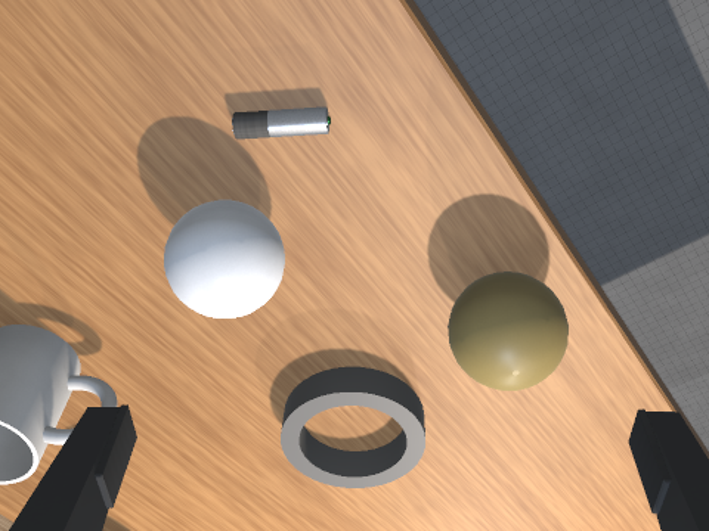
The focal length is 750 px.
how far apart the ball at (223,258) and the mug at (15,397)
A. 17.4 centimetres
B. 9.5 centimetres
A
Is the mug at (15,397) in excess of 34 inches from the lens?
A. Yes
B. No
B
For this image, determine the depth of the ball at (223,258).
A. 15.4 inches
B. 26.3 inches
A
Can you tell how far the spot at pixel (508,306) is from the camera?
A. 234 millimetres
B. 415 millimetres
B
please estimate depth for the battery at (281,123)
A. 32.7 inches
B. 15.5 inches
B
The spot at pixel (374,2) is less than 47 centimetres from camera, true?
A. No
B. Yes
B
